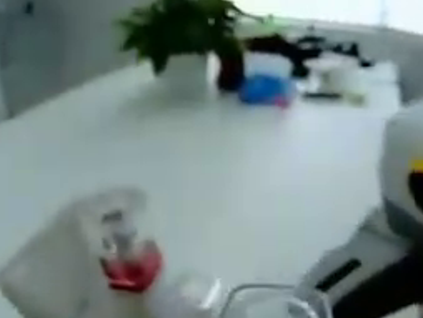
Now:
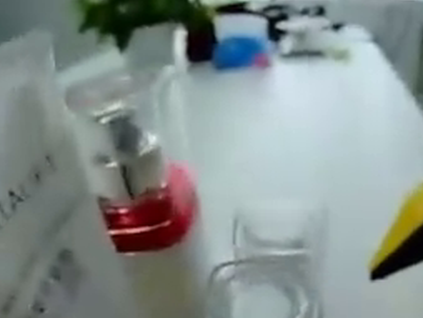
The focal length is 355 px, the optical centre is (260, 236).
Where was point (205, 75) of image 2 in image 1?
[230, 108]
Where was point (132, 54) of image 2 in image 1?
[166, 78]
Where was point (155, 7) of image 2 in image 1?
[192, 36]
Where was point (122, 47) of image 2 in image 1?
[158, 71]
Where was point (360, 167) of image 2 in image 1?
[332, 221]
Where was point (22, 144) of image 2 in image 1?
[65, 246]
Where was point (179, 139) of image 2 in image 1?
[190, 173]
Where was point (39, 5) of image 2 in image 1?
[89, 3]
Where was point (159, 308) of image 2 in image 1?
out of view
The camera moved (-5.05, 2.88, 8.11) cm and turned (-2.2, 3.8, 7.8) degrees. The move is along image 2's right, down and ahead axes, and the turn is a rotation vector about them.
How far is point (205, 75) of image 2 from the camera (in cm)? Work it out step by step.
Same point in image 1: (230, 108)
Lens distortion: too large to triangulate
Depth by eye ~ 72.2 cm
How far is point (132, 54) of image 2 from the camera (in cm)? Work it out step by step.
Same point in image 1: (166, 78)
Lens distortion: too large to triangulate
Depth by eye ~ 70.9 cm
